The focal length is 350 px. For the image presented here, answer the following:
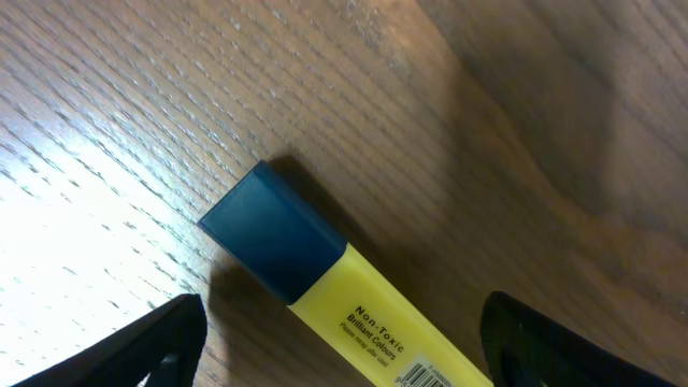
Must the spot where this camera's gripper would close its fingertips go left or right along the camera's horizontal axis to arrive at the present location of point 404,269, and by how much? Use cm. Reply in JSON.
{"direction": "right", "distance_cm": 2.1}

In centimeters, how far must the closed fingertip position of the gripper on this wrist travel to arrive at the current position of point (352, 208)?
3.4

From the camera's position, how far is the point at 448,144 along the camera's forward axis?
0.374 feet

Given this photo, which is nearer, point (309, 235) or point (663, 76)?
point (309, 235)

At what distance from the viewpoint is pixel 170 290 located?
0.104 meters

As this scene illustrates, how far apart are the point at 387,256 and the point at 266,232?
4.4 cm

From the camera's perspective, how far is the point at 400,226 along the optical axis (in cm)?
11.4

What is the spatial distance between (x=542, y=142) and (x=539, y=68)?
2.5cm

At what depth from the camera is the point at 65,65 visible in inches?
3.68

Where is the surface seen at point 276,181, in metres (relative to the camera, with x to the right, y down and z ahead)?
(-0.017, -0.003, 0.091)

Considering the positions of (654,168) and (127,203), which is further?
(654,168)

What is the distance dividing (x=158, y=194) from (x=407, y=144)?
0.252 feet

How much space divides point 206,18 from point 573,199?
13.4 centimetres

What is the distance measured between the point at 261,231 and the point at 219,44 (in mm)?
55

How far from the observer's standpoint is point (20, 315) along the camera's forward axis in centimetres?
9.8

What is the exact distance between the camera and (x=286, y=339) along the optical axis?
11.1 cm

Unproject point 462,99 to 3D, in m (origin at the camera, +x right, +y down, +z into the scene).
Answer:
(0.040, -0.030, 0.113)

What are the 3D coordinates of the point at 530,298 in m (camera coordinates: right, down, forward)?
(0.069, 0.038, 0.125)

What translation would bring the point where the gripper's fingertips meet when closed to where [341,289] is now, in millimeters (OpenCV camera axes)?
(0, -8, 0)

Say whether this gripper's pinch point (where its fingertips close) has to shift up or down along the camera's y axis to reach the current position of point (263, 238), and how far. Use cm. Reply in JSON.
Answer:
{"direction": "up", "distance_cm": 2.3}

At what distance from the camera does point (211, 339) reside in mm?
107

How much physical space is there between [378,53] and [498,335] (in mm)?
85

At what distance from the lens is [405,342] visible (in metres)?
0.100

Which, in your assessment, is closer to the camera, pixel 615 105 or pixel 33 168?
pixel 33 168

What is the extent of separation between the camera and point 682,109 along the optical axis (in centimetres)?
12.8
